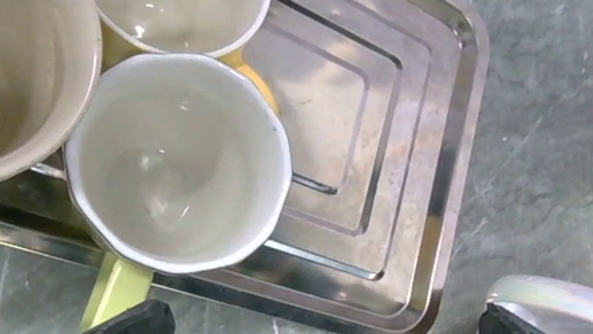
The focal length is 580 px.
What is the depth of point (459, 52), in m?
0.43
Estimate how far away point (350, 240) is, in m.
0.37
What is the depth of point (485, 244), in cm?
42.9
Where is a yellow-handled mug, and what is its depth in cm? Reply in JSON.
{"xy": [174, 168], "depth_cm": 31.5}
